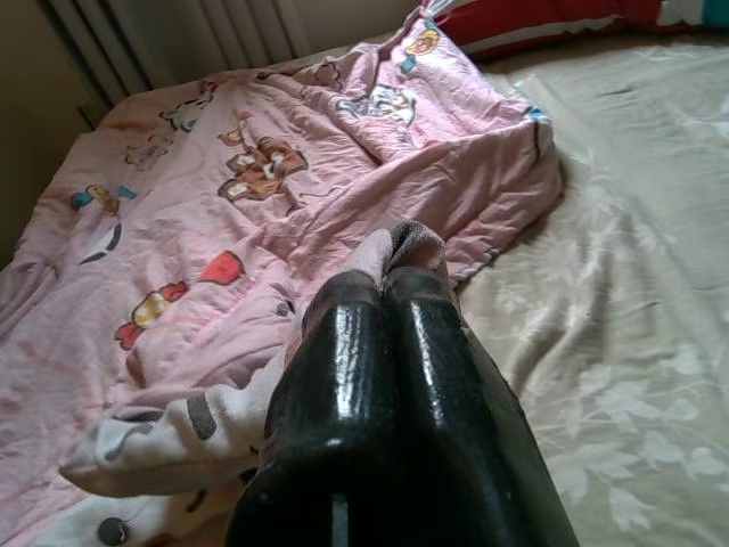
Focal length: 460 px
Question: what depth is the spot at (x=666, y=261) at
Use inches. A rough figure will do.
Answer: Around 19 in

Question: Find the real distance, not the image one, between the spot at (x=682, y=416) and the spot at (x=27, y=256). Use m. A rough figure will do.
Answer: Around 0.87 m

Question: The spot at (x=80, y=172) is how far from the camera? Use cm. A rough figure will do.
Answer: Around 87 cm

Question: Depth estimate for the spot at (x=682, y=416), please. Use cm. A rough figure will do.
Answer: Around 36 cm

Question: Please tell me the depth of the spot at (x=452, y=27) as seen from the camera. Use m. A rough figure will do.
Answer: Around 0.92 m

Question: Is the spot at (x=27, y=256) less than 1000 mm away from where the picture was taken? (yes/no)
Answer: Yes

